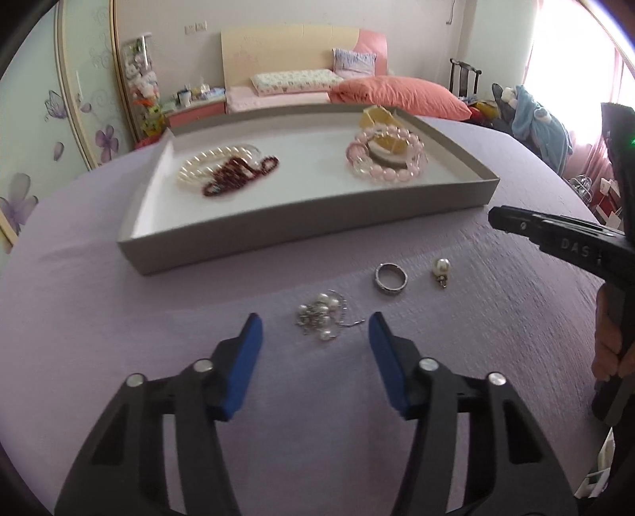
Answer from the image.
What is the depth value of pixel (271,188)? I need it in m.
0.203 m
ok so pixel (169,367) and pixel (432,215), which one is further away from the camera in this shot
Pixel (432,215)
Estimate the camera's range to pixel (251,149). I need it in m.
0.241 m
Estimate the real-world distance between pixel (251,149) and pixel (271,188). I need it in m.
0.078 m
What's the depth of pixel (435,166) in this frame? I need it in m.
0.249 m
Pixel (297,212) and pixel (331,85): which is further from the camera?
Pixel (331,85)
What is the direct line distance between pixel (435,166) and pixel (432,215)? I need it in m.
0.101 m
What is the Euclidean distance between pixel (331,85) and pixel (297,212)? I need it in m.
1.799 m
